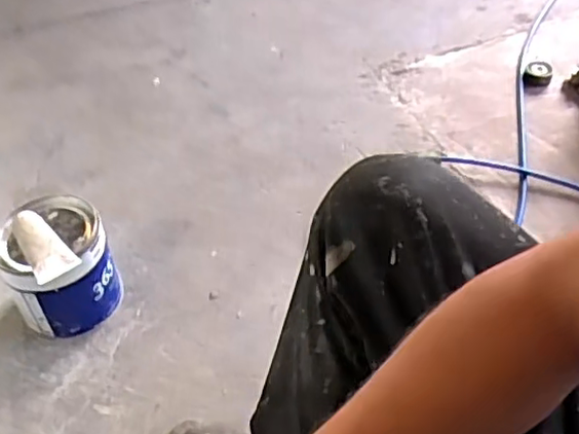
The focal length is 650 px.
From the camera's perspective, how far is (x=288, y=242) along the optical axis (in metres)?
1.070

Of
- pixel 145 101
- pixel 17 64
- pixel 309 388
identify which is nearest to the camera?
pixel 309 388

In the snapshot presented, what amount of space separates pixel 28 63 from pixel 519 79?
115.5 centimetres

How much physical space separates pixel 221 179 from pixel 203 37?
0.505 metres

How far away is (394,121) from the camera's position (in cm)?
129.3

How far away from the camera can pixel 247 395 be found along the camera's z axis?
885 millimetres

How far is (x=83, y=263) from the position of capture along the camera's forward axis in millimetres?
881

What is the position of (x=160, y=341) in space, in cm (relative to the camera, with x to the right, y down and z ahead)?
(-19.1, 18.5, 96.0)

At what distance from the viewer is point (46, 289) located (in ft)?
2.858

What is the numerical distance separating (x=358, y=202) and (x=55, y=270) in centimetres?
51.3

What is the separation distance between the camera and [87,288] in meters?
0.921

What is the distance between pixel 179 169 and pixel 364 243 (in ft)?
2.653

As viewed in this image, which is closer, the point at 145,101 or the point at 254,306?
the point at 254,306

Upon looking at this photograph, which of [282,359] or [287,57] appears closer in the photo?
[282,359]

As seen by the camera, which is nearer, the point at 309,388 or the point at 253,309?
the point at 309,388

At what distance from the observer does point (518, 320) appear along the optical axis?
34.6 centimetres

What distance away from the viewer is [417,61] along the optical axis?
149.7cm

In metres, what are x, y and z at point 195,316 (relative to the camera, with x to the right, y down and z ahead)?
(-0.144, 0.151, 0.988)

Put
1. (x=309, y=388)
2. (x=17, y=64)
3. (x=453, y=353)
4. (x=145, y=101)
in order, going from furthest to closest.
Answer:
(x=17, y=64) > (x=145, y=101) > (x=309, y=388) > (x=453, y=353)

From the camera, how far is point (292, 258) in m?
1.047

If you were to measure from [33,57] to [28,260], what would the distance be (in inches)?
36.08

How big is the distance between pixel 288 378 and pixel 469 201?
10.26 inches

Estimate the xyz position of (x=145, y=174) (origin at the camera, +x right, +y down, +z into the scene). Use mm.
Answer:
(-269, -80, 1209)
